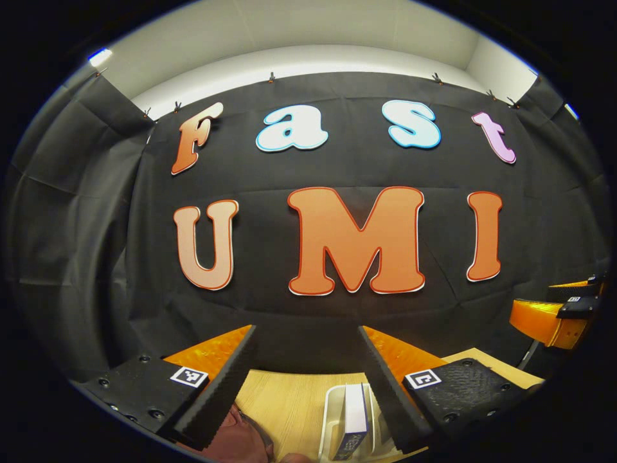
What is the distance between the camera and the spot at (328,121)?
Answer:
It's about 23.7 in away.
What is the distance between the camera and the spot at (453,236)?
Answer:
It's about 18.7 in away.
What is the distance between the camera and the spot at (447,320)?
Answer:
It's about 19.1 in away.
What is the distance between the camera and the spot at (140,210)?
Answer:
It's about 28.0 in away.
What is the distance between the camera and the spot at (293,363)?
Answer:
It's about 23.1 in away.
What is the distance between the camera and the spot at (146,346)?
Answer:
It's about 20.2 in away.
